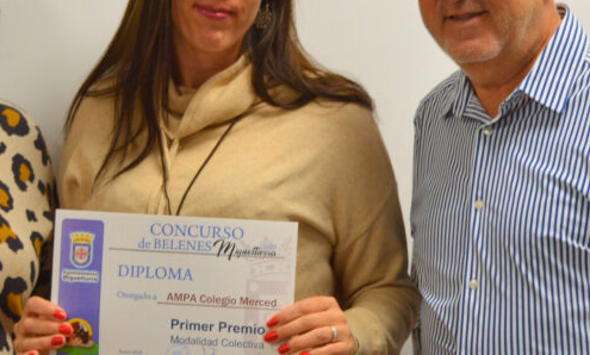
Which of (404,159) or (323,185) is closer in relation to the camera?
(323,185)

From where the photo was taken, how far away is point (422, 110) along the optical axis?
1.96 m

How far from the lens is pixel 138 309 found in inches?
67.7

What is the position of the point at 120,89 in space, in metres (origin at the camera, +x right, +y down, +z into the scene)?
(-0.36, -0.18, 2.00)

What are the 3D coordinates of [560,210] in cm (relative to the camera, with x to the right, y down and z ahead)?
(42, 5, 161)

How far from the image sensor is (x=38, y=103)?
2298 mm

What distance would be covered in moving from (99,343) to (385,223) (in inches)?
23.6

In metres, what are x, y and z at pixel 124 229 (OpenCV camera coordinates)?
(-0.30, 0.09, 1.71)

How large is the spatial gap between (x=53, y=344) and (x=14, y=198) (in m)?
0.39

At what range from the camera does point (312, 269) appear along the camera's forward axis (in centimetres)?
187

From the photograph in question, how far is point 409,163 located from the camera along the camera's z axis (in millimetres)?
2332

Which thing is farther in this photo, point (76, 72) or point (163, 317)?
point (76, 72)

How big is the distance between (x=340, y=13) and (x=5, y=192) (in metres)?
0.87

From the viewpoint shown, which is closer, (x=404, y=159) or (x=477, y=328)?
(x=477, y=328)

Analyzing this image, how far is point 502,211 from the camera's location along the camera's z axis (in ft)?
5.42

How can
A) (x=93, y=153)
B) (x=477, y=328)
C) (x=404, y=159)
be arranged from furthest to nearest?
1. (x=404, y=159)
2. (x=93, y=153)
3. (x=477, y=328)

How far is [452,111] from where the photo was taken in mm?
1822

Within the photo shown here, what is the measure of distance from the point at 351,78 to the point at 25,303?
897 millimetres

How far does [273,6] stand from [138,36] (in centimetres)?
28

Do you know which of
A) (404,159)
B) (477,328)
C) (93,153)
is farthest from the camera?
(404,159)

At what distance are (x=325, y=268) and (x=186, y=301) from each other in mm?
312

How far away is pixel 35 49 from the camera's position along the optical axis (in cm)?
229

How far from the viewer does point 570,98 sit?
1.63 meters
